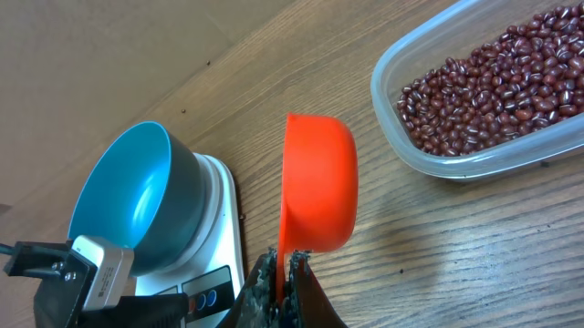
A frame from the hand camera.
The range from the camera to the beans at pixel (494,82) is 7.7 inches.
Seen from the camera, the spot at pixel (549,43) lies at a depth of 7.6 inches.
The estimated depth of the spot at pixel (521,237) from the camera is 7.6 inches.
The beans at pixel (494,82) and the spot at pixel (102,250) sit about 11.1 inches from each other.
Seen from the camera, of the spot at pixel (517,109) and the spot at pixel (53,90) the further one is the spot at pixel (53,90).
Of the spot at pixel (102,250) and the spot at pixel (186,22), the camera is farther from the spot at pixel (186,22).
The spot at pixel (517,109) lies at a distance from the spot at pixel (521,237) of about 3.3 inches.
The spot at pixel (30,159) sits 25.9 inches from the camera.
